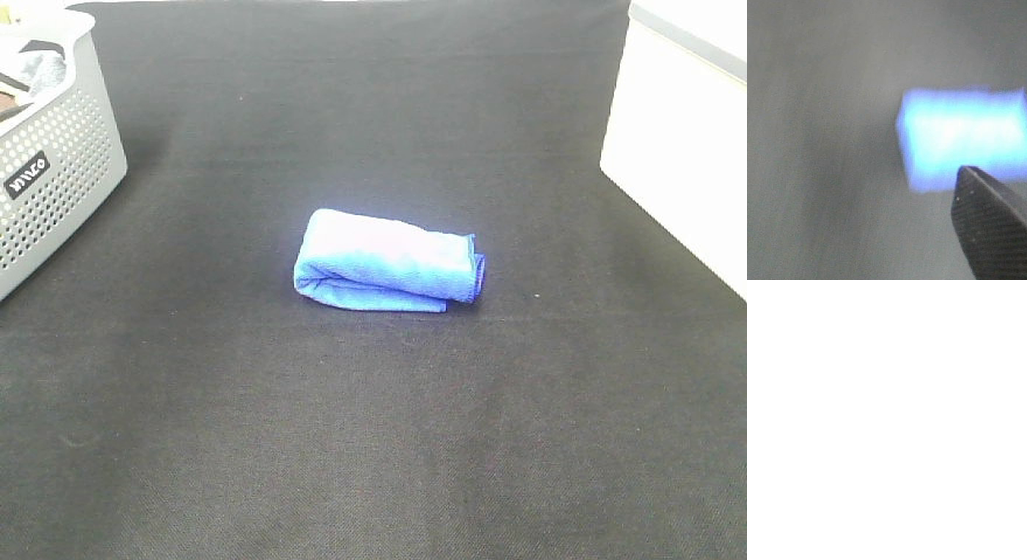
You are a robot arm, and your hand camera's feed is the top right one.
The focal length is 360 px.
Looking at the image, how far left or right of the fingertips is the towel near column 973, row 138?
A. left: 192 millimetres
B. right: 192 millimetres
B. right: 192 millimetres

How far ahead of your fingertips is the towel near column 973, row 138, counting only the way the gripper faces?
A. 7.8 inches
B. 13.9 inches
B. 13.9 inches

